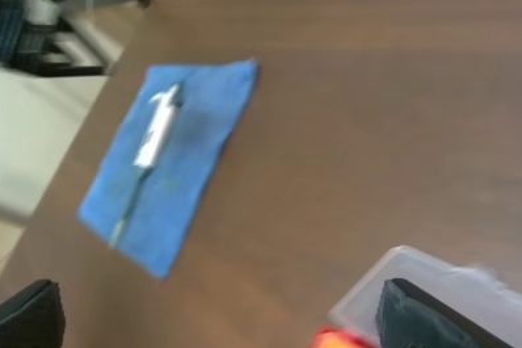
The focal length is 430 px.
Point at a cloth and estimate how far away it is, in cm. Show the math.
Location: (217, 84)
Opposite edges: (119, 250), (205, 64)
Size in pixels = sqrt((205 - 119)**2 + (250 - 64)**2) = 205 px
Physical size ~ 31.2 cm
Depth = focal length * physical size / size in pixels = 430 * 31.2 / 205 = 65.4 cm
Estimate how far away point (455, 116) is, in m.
0.367
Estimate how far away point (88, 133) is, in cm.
89.8
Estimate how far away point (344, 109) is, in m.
0.456
